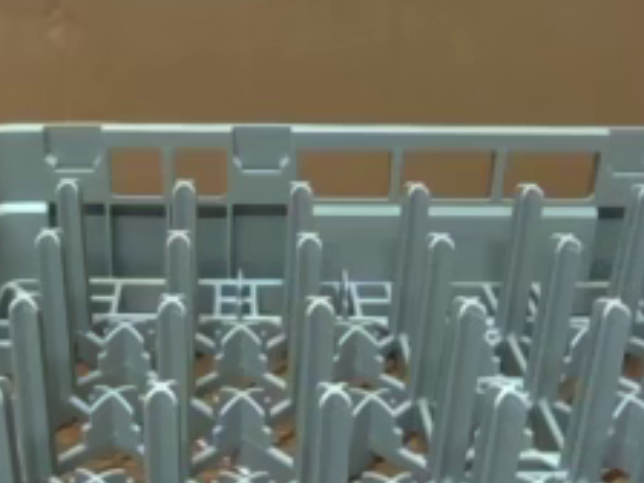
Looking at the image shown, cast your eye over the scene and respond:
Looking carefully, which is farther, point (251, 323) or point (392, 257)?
point (392, 257)

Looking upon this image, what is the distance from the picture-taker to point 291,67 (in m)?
0.59

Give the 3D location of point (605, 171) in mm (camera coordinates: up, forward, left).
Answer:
(35, 489, -141)

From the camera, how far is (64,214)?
0.45m

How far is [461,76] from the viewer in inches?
23.67

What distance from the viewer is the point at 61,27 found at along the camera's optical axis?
1.881 ft

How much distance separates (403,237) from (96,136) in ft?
0.52

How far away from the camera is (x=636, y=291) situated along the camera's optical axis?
0.48 metres

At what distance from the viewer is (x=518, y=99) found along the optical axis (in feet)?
2.00

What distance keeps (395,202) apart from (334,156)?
68 mm

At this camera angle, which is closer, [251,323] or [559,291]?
[559,291]

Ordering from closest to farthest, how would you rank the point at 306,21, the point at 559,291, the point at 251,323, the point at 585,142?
the point at 559,291
the point at 251,323
the point at 585,142
the point at 306,21

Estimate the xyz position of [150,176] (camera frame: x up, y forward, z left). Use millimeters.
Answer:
(34, 480, 90)

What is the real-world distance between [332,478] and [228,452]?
0.260ft

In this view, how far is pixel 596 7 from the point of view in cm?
58.7

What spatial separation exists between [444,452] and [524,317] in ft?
0.44

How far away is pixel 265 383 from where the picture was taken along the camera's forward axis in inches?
16.48

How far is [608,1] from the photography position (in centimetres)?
58.6

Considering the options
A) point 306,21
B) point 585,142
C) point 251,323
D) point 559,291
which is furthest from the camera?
point 306,21

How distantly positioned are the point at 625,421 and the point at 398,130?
0.18m

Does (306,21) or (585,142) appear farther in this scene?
(306,21)

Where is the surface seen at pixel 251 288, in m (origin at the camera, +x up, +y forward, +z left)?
(-0.025, 0.484, 0.038)

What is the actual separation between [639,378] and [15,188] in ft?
1.04
